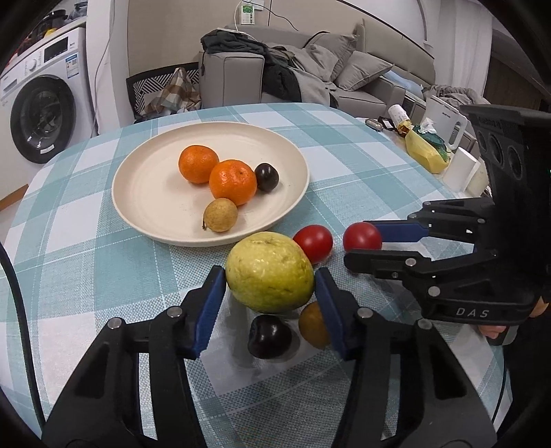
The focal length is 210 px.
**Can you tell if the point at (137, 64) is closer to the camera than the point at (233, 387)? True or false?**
False.

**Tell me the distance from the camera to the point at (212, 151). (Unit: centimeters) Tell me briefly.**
Around 23.0 centimetres.

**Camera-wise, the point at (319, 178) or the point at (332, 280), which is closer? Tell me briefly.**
The point at (332, 280), it seems.

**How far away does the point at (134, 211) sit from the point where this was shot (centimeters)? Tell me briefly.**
19.4 centimetres, roughly.

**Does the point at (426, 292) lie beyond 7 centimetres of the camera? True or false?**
True.

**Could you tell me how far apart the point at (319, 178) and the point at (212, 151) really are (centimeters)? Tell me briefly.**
Looks like 14.5 centimetres.

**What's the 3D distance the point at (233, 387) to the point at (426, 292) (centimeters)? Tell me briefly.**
Around 13.7 centimetres.

